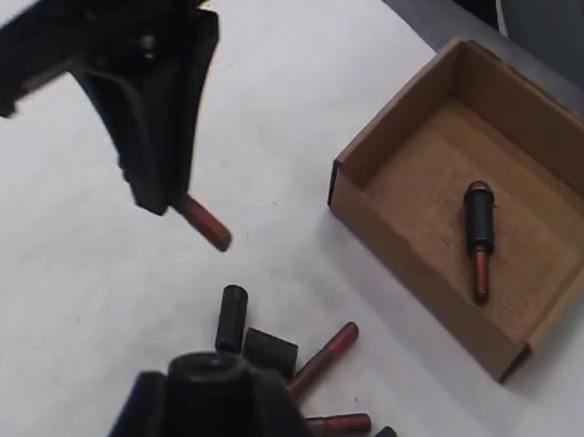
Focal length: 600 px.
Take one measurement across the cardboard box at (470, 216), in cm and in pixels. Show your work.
True size ≈ 13.5 cm
Endpoints: (404, 283), (572, 116)
Apparent size = √((572 - 404)² + (283 - 116)²) = 237 px
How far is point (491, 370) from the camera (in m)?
0.317
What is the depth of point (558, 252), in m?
0.342
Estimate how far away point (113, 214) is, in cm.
38.6
